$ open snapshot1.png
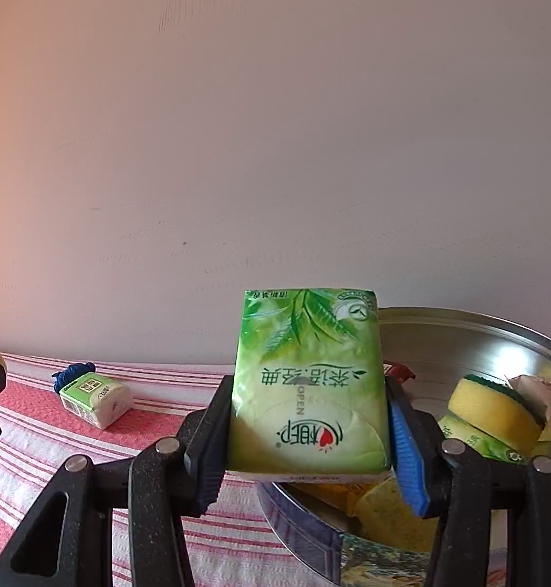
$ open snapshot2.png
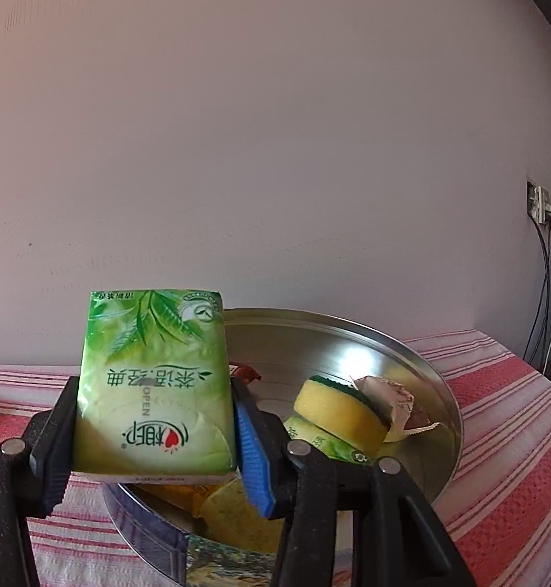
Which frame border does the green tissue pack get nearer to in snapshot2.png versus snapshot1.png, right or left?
left
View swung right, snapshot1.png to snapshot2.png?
yes
